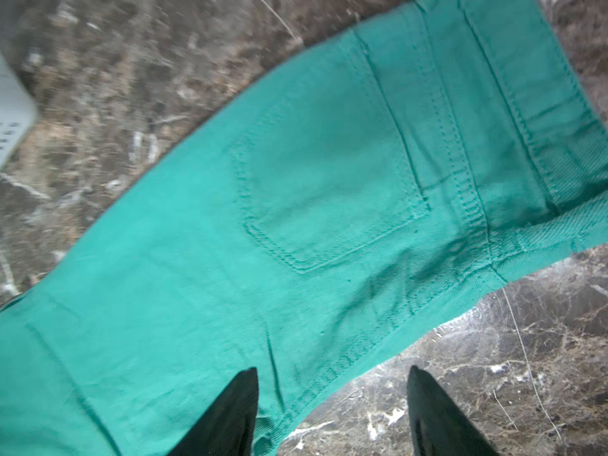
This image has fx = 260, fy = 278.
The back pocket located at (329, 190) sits 0.142 metres from the gripper's fingertips.
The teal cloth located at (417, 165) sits 0.151 metres from the gripper's fingertips.
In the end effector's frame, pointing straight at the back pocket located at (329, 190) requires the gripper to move up.
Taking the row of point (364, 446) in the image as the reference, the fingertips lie above it.
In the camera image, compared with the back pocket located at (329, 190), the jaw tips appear lower.
